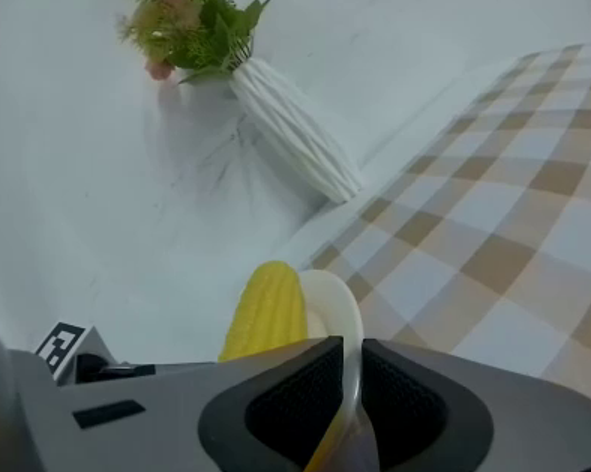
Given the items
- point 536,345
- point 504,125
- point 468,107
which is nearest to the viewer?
point 536,345

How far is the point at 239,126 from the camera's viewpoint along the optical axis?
317 mm

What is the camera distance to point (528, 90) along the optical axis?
5.08 inches

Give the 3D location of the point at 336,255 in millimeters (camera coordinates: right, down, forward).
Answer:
(38, 19, 211)

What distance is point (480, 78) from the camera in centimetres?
24.0

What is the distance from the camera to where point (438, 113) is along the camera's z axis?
0.874 feet

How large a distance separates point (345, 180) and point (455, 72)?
35.3 centimetres

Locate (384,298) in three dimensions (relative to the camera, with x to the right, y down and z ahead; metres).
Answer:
(0.053, 0.040, 0.129)

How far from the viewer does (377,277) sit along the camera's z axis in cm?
14.7

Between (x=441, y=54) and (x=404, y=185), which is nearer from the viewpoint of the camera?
(x=404, y=185)

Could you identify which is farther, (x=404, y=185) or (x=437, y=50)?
(x=437, y=50)

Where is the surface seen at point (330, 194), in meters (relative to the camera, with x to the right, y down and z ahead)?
(0.044, -0.055, 0.287)

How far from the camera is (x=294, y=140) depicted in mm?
252

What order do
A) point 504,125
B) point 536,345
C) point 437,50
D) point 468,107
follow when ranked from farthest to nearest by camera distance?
point 437,50, point 468,107, point 504,125, point 536,345

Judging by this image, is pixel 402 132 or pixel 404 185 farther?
pixel 402 132

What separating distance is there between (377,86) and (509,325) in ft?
1.284

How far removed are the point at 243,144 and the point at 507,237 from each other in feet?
1.099

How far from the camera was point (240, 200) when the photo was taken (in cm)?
35.1

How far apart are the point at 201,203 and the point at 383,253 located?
0.942ft

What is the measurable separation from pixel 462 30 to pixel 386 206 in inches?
18.49

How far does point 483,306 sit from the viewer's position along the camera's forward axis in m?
0.075

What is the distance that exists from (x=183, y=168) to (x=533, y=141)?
40.9cm

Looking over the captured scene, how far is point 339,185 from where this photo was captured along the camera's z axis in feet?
0.919
